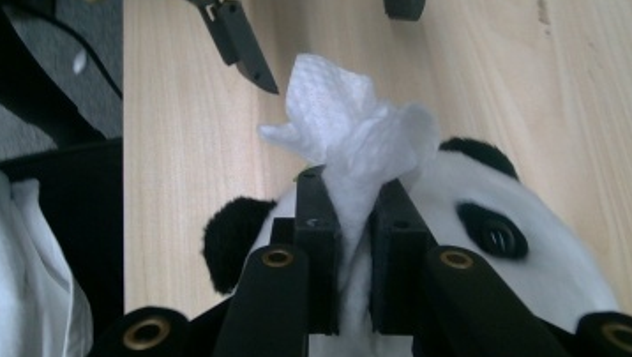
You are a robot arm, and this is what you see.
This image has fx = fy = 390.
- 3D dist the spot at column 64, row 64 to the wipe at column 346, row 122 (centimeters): 114.0
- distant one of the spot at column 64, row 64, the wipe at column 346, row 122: spot at column 64, row 64
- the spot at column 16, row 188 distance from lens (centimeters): 35.9
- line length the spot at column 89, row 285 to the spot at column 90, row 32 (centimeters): 94.2
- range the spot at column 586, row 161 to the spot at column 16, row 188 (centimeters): 46.1
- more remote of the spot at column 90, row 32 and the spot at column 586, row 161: spot at column 90, row 32
